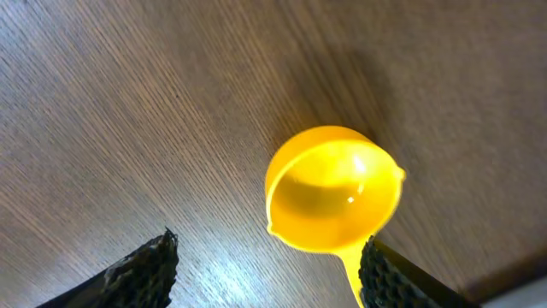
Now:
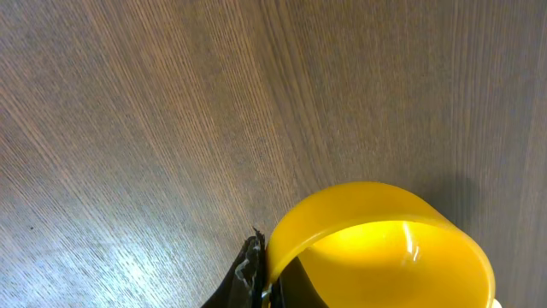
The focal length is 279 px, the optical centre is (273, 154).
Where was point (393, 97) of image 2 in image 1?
[515, 76]
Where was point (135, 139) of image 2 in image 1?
[141, 206]
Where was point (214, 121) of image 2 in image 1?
[237, 165]
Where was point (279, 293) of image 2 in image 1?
on the gripper
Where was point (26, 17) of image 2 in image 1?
out of view
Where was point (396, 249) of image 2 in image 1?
moved
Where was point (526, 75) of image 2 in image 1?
out of view
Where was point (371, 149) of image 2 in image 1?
[484, 164]
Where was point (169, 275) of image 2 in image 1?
out of view
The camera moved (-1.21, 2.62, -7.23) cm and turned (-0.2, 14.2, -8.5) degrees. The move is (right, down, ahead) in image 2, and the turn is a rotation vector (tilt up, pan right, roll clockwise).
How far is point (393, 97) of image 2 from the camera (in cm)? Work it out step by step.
Same point in image 1: (515, 76)
Lens distortion: small
With the camera's turn undone = (515, 76) rotated by (0.2, -14.2, 8.5) degrees = (421, 114)
Parallax in x = 421 - 393 = 28 px
Pixels from centre = 421 - 273 = 148 px
Depth = (focal length * move right - pixels from centre * move ahead) / parallax = (279 * (-1.21) - 148 * (-7.23)) / 28 = (-337.59 - (-1070.04)) / 28 = 732.45 / 28 = 26.2 cm
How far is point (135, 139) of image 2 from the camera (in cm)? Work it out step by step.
Same point in image 1: (141, 206)
Lens distortion: small
With the camera's turn undone = (141, 206) rotated by (0.2, -14.2, 8.5) degrees = (35, 185)
Parallax in x = 35 - 135 = -100 px
Pixels from centre = 35 - 273 = -238 px
Depth = (focal length * move right - pixels from centre * move ahead) / parallax = (279 * (-1.21) - (-238) * (-7.23)) / (-100) = (-337.59 - 1720.74) / (-100) = -2058.33 / (-100) = 20.6 cm
